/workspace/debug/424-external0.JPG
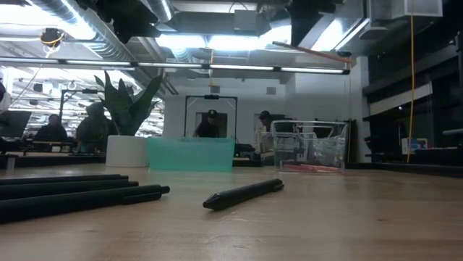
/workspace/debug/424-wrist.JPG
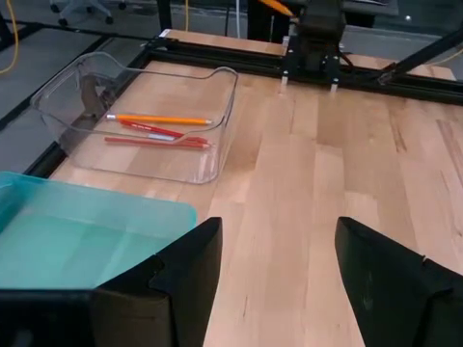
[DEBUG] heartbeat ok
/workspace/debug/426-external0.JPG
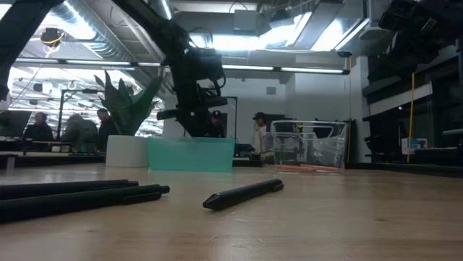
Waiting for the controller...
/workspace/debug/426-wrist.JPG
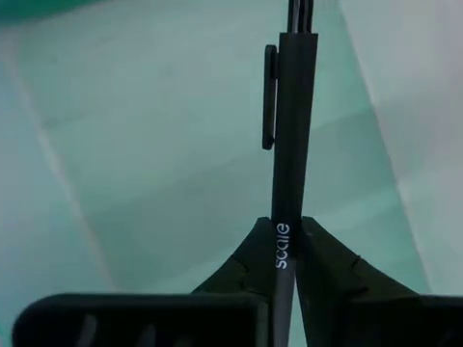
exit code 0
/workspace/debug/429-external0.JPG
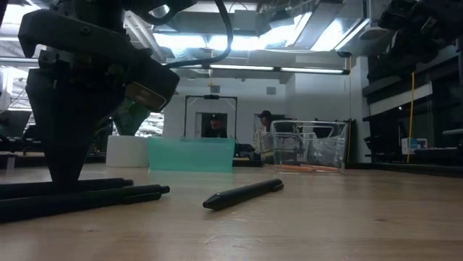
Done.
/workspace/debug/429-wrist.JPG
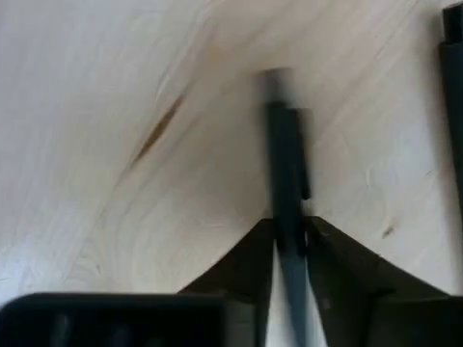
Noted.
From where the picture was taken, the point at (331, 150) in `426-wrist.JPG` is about 17.0 cm away.
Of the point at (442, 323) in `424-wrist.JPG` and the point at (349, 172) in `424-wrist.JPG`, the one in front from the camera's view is the point at (442, 323) in `424-wrist.JPG`.
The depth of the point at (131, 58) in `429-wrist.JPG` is 8.4 cm.
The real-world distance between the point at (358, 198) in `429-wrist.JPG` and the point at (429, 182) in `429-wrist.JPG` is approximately 2.4 cm.
